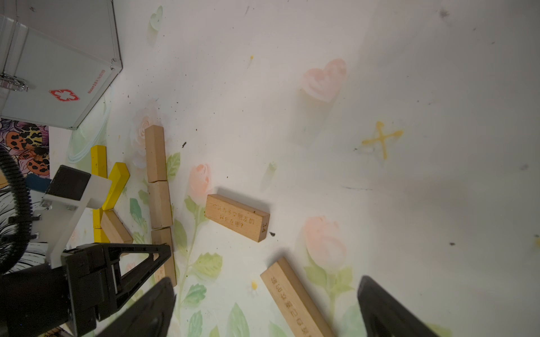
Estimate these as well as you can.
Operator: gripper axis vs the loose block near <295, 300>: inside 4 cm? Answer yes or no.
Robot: no
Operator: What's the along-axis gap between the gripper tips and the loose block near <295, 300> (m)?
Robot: 0.038 m
